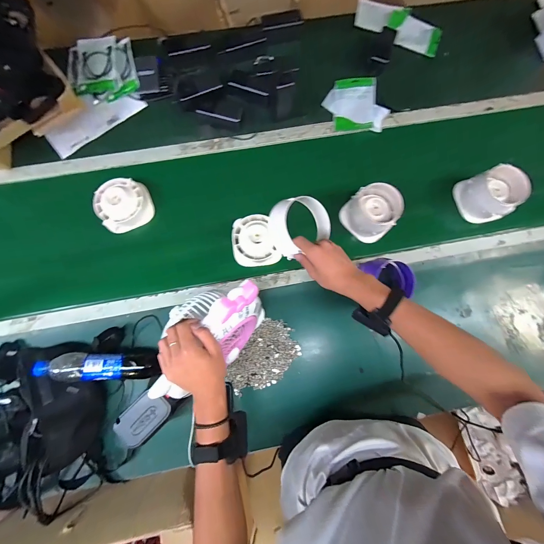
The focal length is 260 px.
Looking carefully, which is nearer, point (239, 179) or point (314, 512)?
point (314, 512)

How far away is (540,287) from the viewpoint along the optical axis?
73.5 centimetres

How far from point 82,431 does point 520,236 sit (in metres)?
1.261

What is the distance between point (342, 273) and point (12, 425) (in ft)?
2.658

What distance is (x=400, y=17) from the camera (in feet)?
2.675

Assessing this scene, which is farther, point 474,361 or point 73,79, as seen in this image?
point 73,79

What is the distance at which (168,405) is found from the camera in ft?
1.737

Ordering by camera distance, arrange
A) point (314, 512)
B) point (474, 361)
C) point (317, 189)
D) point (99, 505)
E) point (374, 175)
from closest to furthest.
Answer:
point (314, 512), point (474, 361), point (99, 505), point (374, 175), point (317, 189)

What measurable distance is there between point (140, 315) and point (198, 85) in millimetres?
650

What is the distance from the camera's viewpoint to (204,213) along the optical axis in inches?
44.62

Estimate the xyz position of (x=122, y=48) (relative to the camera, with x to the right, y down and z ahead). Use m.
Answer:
(-0.436, -0.651, 0.764)

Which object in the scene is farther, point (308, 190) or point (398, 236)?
point (308, 190)

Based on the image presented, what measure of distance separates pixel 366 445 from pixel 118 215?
2.523ft

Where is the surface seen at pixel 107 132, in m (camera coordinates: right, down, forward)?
(-0.489, -0.414, 0.781)

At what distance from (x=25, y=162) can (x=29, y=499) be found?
82.4cm

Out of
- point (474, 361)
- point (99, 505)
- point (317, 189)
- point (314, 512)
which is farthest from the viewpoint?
point (317, 189)

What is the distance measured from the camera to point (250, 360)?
671 millimetres

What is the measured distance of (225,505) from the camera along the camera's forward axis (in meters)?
0.376

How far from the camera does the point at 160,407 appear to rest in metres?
0.527

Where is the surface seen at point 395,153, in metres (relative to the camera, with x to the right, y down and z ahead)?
(0.398, -0.381, 0.845)

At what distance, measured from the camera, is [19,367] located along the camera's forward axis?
603 mm

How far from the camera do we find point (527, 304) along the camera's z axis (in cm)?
72.6

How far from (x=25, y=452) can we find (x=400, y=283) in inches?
35.07
